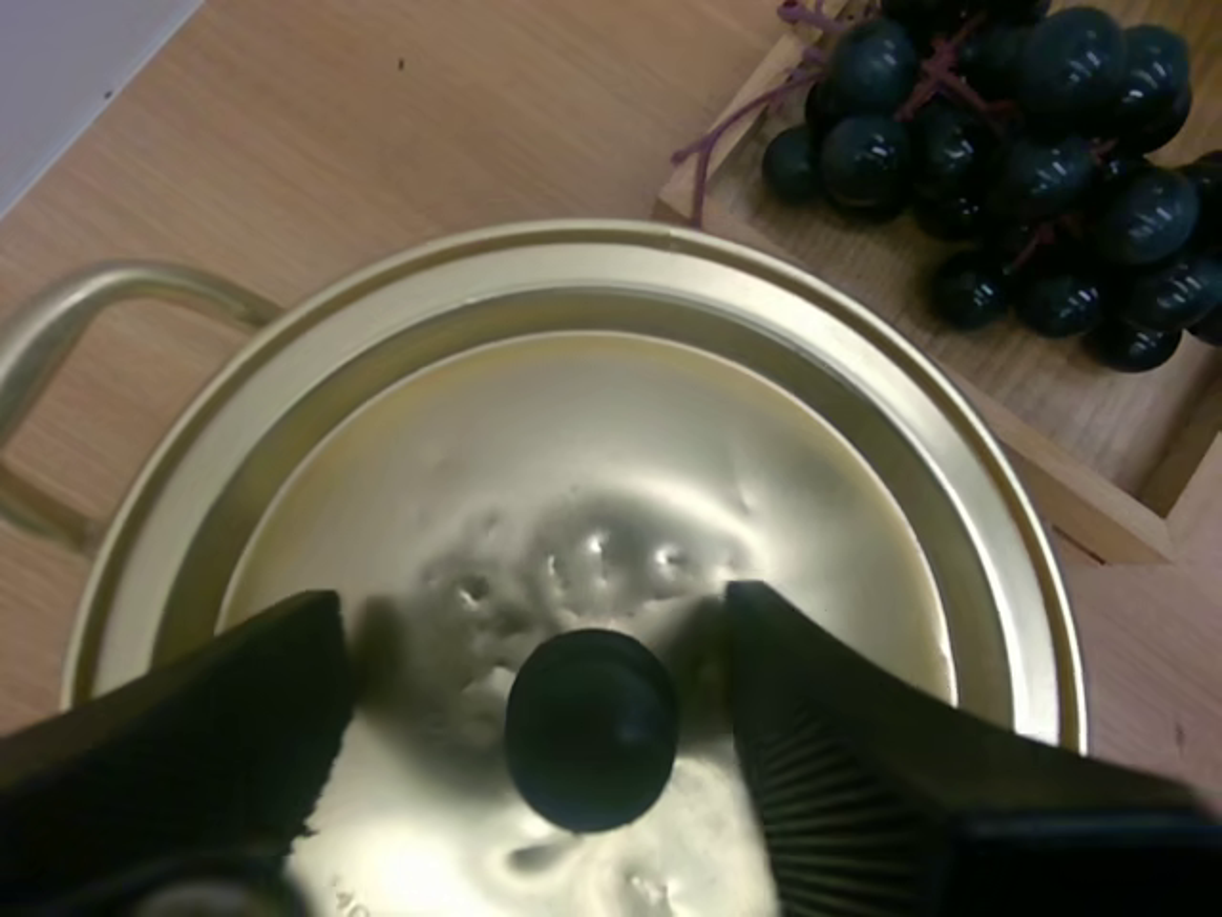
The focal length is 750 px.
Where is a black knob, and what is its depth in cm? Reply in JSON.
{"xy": [590, 728], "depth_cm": 9.7}
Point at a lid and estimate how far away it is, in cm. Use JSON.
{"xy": [631, 461], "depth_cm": 13.1}
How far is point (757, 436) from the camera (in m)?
0.135
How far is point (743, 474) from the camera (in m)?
0.132
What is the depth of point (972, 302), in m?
0.189
